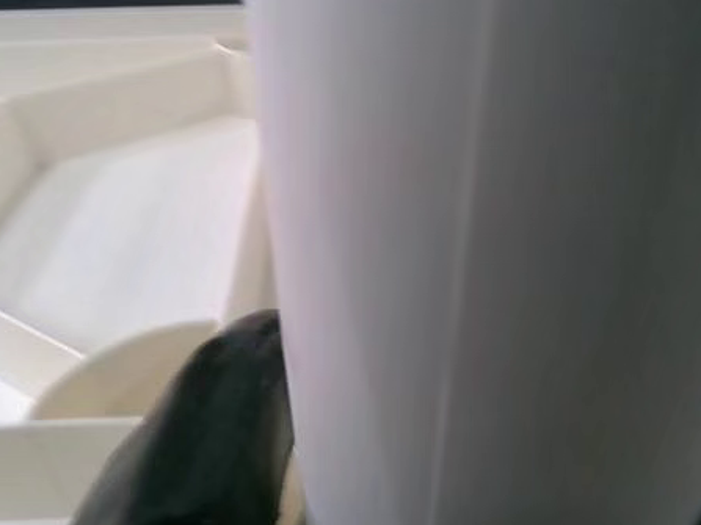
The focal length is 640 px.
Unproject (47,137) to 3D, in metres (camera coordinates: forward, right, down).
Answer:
(0.290, -0.135, -0.056)

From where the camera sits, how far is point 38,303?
21.4cm

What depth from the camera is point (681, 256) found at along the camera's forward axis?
0.153 feet

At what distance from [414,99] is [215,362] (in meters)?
0.041

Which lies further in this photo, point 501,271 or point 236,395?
point 236,395

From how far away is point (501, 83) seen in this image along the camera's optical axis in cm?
4.2

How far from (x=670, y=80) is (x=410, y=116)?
0.017 m

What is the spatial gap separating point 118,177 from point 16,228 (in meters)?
0.045

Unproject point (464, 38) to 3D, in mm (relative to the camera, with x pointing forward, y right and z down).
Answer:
(42, 8, -15)

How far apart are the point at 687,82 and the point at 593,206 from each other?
1.0 centimetres

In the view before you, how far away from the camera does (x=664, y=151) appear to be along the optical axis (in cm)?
4.3

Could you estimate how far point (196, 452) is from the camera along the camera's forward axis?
6.3 centimetres

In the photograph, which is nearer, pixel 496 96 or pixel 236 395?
pixel 496 96

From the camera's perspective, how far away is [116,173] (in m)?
0.281

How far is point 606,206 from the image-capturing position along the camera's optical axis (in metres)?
0.045

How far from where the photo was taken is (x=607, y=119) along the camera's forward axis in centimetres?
4.2

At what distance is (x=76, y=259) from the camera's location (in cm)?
23.5

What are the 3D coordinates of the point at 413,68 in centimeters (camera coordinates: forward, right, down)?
(4.4, 0.4, -1.4)

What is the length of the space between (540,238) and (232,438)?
0.037 m
